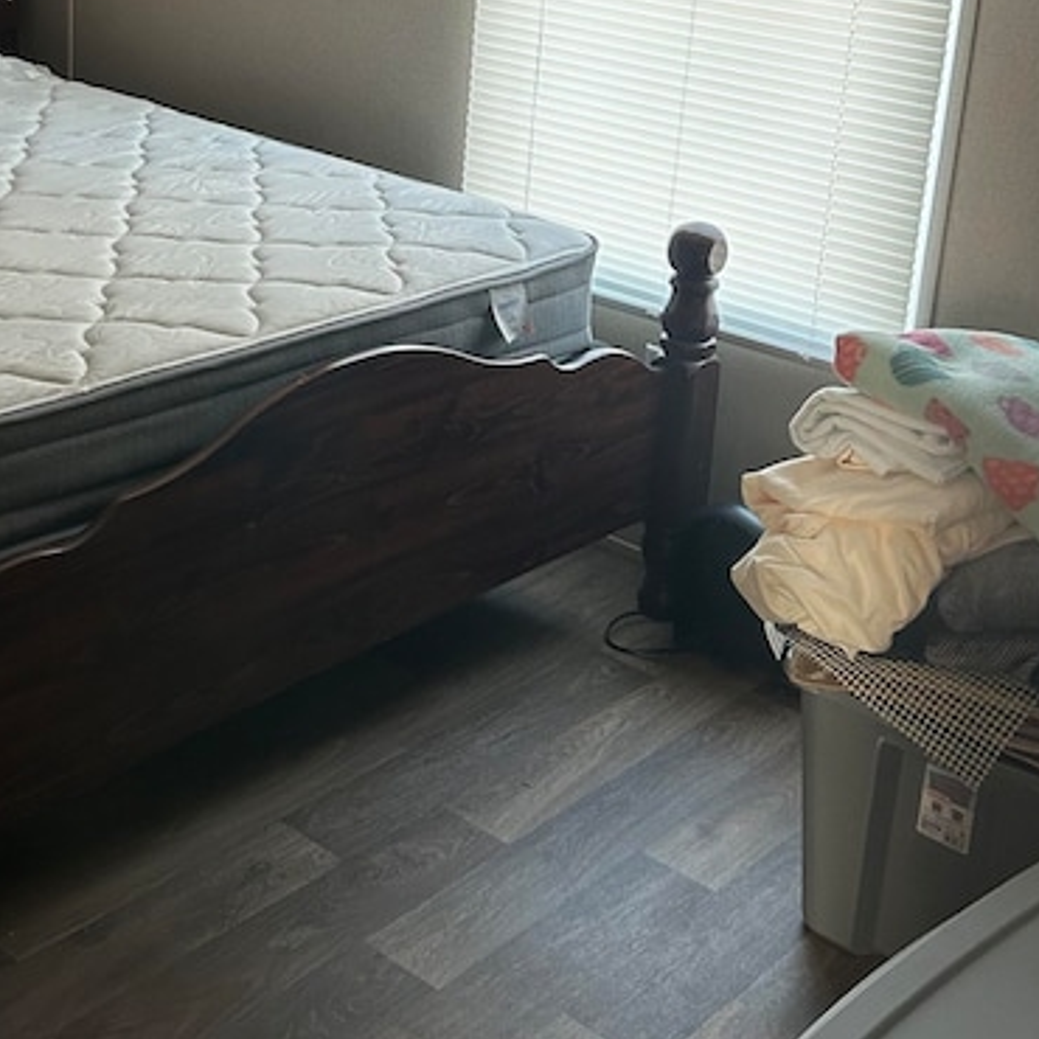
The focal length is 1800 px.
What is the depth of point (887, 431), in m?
2.209
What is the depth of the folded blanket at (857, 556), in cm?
213.7
